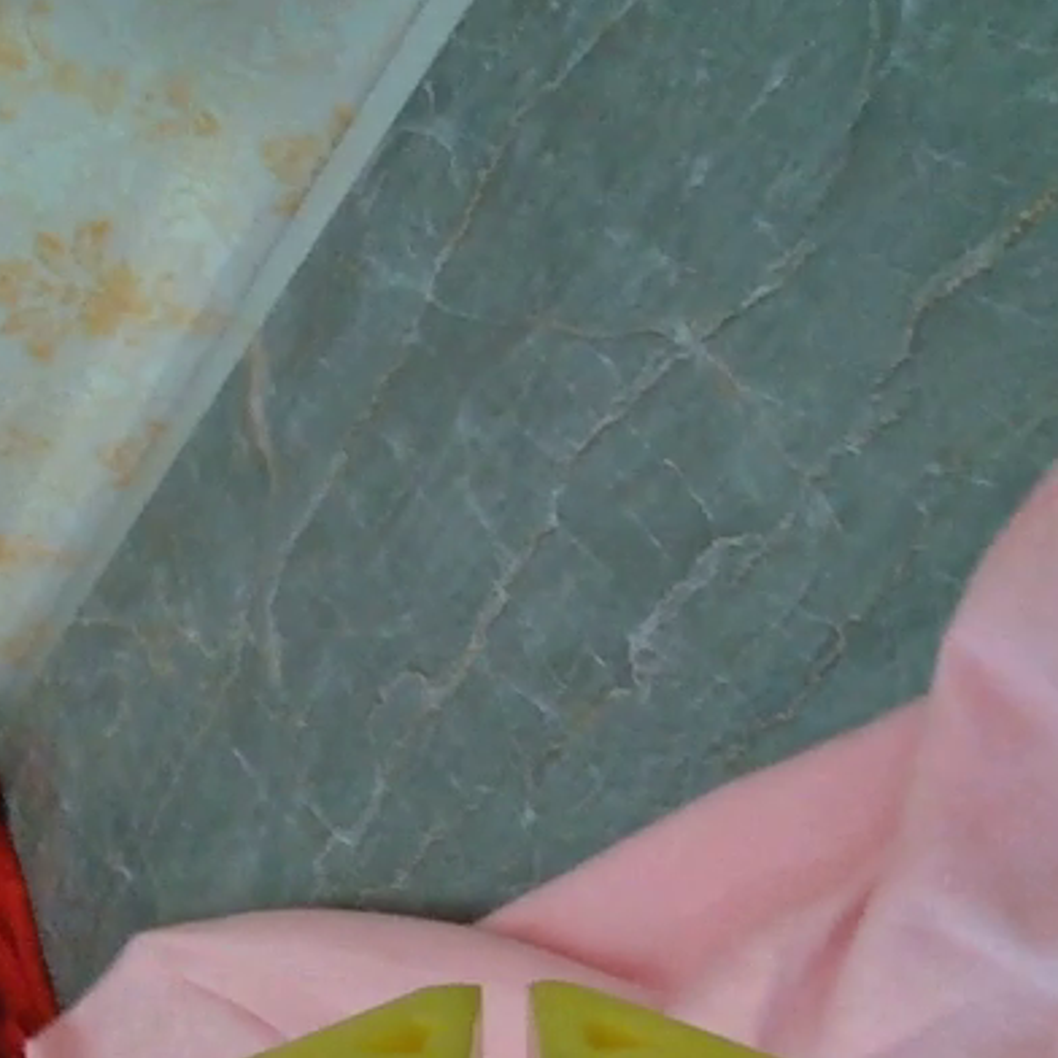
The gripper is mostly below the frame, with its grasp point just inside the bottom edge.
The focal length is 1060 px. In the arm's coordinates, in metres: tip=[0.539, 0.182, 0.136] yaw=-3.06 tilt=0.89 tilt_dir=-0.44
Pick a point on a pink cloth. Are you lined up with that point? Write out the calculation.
Pink cloth: at (1045, 905)
Going straight down, the gripper lands at: (1013, 826)
Gap right in the image: about 0.006 m
Gap up in the image: about -0.012 m
Image right, in the arm's axes = (cos(yaw), sin(yaw)) = (cos(-3.06), sin(-3.06)) = (-0.997, -0.082)
Image up, in the arm's axes = (-sin(yaw), cos(yaw)) = (0.082, -0.997)
Move = gap right * image right + gap up * image up = 0.006 * (-0.997, -0.082) + (-0.012) * (0.082, -0.997) = (-0.007, 0.011) m
Target = tip + move = (0.539, 0.182) + (-0.007, 0.011) = (0.532, 0.193) m
Distance to move = sqrt((-0.007)^2 + 0.011^2) = 0.013 m
Lined up (within 0.02 m)? 0.013 < 0.02, so yes
